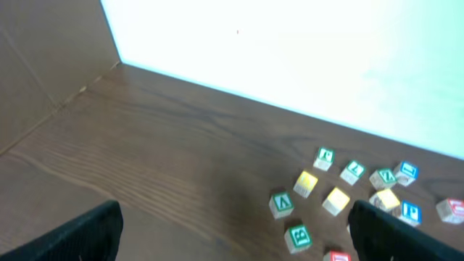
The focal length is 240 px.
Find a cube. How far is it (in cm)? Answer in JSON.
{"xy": [450, 207], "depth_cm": 41.1}
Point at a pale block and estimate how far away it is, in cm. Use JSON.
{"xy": [307, 181], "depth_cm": 42.7}
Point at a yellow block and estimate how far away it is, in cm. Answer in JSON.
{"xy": [338, 199], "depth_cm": 40.8}
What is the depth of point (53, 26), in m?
0.477
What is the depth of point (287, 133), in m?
0.541
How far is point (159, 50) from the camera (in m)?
0.609
